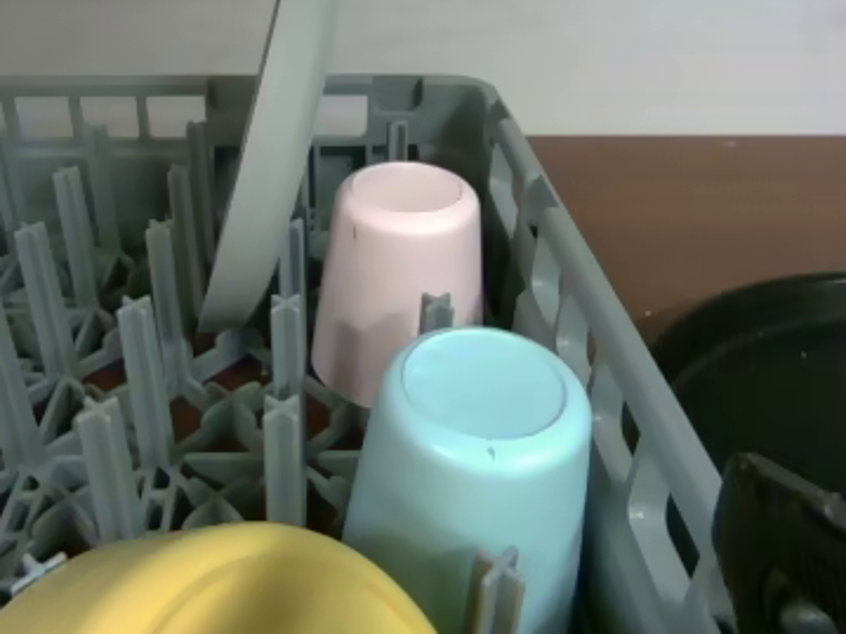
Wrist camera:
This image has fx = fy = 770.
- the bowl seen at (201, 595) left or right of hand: Left
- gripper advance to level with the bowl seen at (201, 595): 1 inch
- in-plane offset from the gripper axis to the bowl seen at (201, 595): 1.0 inches left, 2.1 inches down
